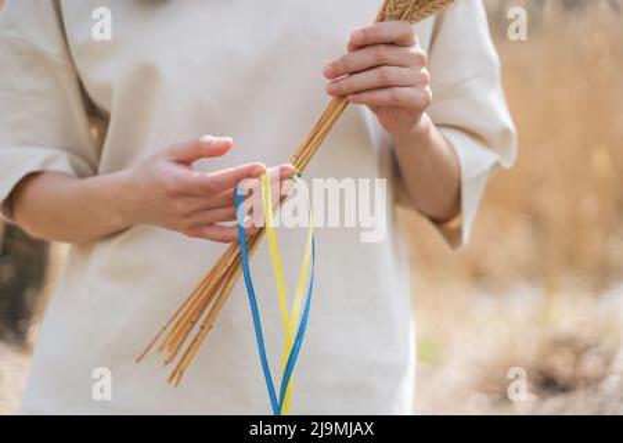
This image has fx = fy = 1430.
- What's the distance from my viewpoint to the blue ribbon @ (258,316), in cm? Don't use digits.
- One hundred fifty centimetres
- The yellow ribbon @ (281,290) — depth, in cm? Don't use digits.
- One hundred fifty-two centimetres
